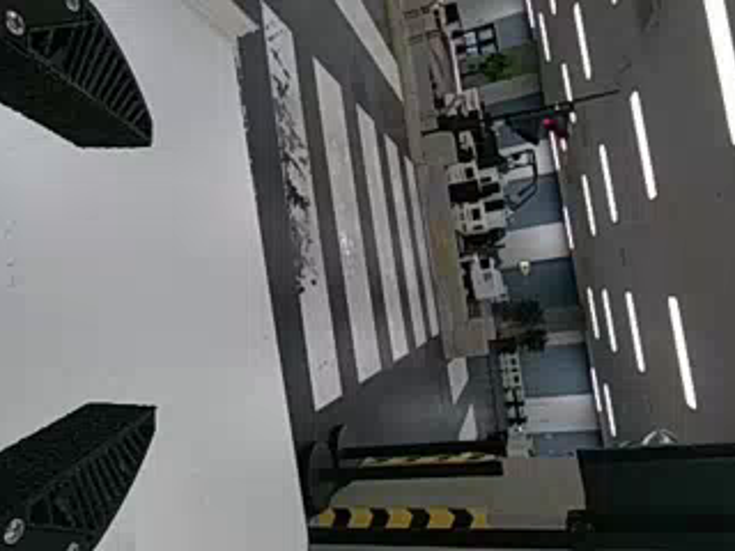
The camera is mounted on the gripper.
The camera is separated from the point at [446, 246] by seven hundred sixty-eight centimetres.
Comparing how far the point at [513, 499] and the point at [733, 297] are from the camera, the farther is the point at [733, 297].
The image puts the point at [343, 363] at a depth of three hundred six centimetres.
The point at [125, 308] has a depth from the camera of forty-four centimetres.
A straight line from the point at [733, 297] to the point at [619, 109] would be three hundred fifty-seven centimetres long.
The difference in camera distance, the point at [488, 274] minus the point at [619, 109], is two hundred forty-eight centimetres.
